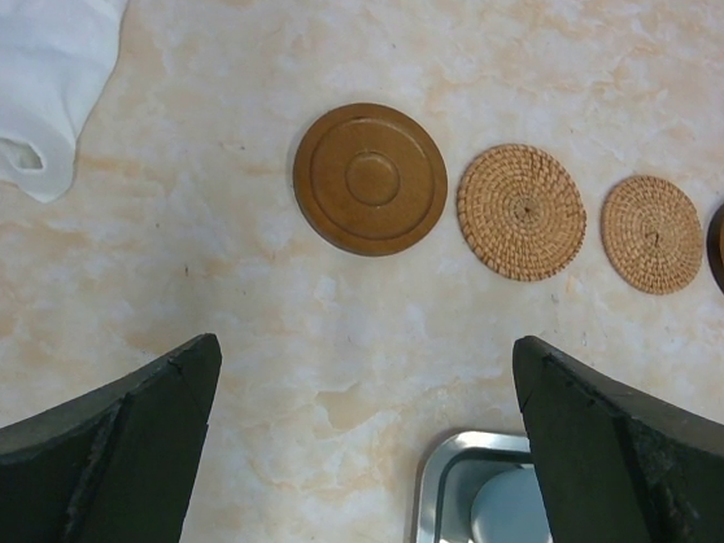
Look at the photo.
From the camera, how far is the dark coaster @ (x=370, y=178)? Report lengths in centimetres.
The camera is 36 cm from the dark coaster @ (x=370, y=178).
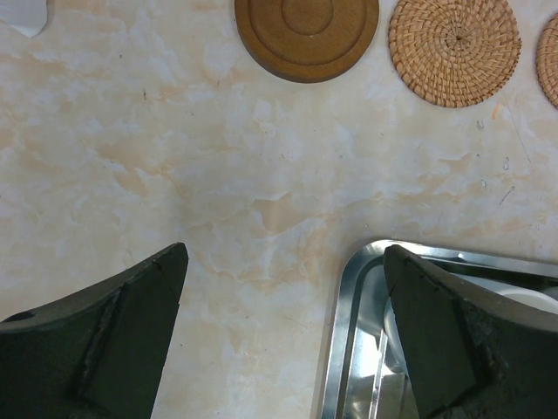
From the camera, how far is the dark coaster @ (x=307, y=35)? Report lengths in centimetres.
The camera is 26 cm from the dark coaster @ (x=307, y=35).
